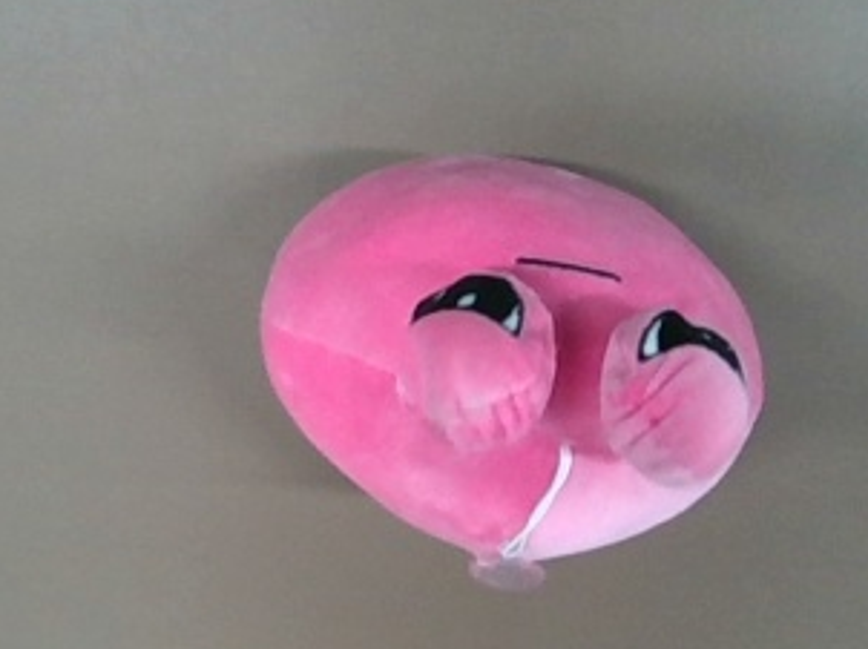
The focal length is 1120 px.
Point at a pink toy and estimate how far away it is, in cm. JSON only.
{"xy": [507, 363], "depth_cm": 31.0}
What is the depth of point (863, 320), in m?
0.50
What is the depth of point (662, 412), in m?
0.32
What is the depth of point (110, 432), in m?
0.52
